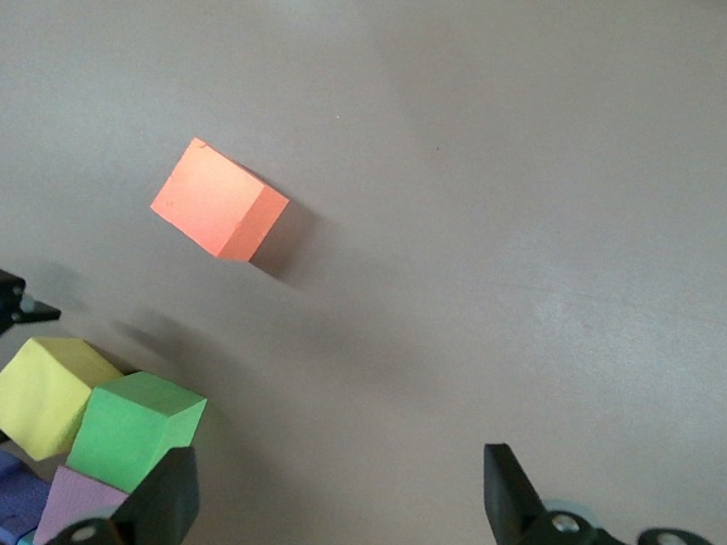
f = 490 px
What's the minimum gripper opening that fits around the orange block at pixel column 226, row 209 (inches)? 3.1
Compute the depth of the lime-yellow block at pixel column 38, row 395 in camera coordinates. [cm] 34.1
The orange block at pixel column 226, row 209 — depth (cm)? 32.5
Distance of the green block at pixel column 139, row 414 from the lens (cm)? 33.0
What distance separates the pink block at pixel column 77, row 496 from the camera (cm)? 33.2
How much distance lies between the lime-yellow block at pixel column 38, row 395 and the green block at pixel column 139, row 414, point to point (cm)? 7.8
